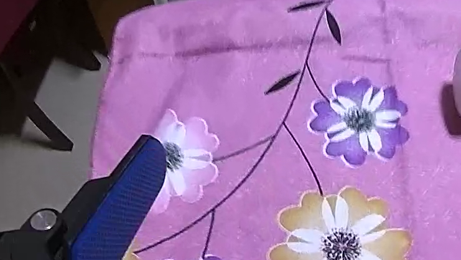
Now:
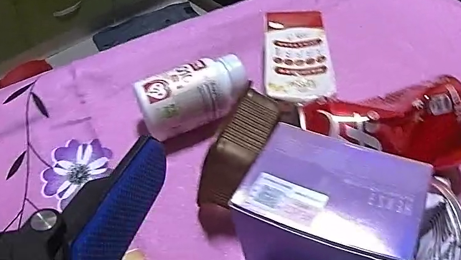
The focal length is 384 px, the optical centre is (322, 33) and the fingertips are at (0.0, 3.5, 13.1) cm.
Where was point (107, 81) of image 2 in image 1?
[417, 27]
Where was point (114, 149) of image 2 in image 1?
[411, 106]
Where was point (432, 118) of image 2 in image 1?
out of view
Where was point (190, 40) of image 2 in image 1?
out of view
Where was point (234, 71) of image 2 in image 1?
out of view
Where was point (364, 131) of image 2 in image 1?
out of view
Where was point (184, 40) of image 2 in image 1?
out of view
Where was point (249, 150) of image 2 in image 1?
out of view
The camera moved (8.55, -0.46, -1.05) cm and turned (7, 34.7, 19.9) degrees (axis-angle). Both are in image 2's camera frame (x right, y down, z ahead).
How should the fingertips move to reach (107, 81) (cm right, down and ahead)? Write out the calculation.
Match in image 1: (417, 27)
Lens distortion: too large to triangulate
Depth ≈ 29.2 cm
Right of the camera ≈ -18.5 cm
Down from the camera ≈ 4.2 cm
From the fingertips = (right, down, depth) − fingertips = (-18.5, 4.2, 29.2) − (0.0, 3.5, 13.1) = (-18.5, 0.7, 16.1) cm
Would the fingertips close on that exact spot? no
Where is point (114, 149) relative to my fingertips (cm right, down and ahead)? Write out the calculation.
Match in image 1: (411, 106)
Lens distortion: too large to triangulate
Depth ≈ 24.8 cm
Right of the camera ≈ -15.6 cm
Down from the camera ≈ 8.8 cm
From the fingertips = (right, down, depth) − fingertips = (-15.6, 8.8, 24.8) − (0.0, 3.5, 13.1) = (-15.6, 5.3, 11.7) cm
Would the fingertips close on that exact spot? no
